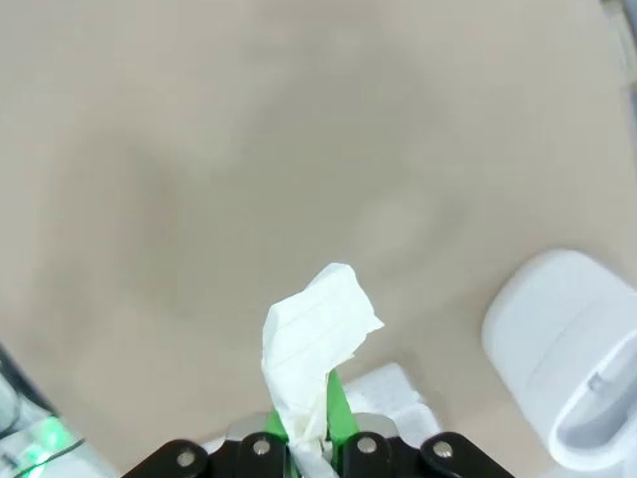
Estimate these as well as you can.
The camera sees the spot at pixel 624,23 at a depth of 96.3 cm.
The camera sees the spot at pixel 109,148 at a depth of 31.3 cm.
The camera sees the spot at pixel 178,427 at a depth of 40.6 cm.
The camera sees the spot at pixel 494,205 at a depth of 35.1 cm.
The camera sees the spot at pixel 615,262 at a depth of 38.1 cm.
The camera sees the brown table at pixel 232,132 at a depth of 31.7 cm.
